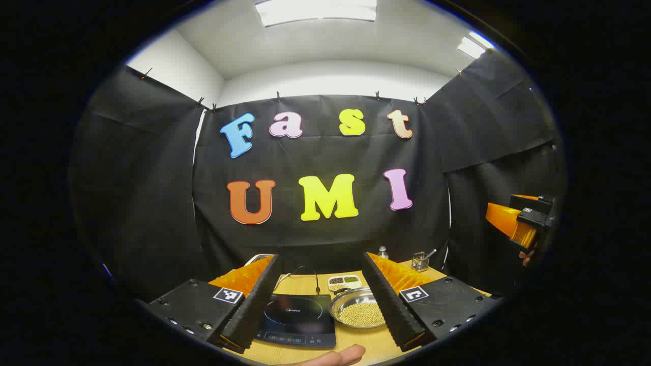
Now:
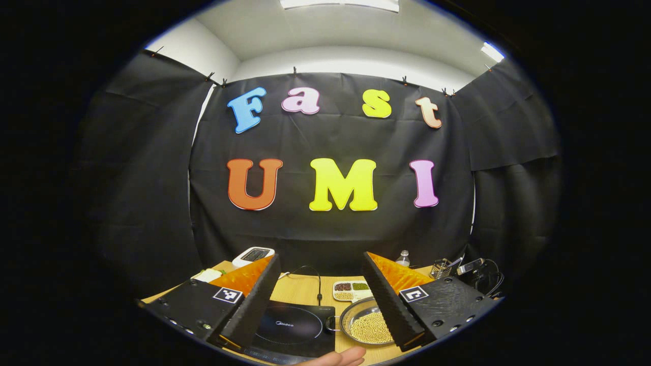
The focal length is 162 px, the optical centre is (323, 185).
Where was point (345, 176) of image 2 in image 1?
[328, 189]
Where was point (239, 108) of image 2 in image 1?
[231, 134]
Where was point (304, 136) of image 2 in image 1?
[291, 158]
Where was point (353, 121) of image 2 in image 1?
[332, 140]
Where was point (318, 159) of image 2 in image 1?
[304, 177]
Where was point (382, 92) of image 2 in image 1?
[356, 110]
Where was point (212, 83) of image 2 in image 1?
[203, 108]
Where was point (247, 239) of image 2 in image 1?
[251, 249]
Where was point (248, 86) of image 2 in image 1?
[237, 111]
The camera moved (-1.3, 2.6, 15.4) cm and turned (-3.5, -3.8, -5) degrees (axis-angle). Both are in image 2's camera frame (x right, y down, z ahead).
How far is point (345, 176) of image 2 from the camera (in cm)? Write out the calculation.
In image 1: (328, 189)
Lens distortion: small
Without the rotation = (328, 189) rotated by (3.5, 3.8, 5) degrees = (339, 180)
Parallax in x = 339 − 345 = -6 px, too small to triangulate
Estimated depth ≈ 79.4 cm
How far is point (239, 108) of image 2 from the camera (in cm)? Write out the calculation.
In image 1: (231, 134)
Lens distortion: too large to triangulate
Estimated depth ≈ 80.2 cm
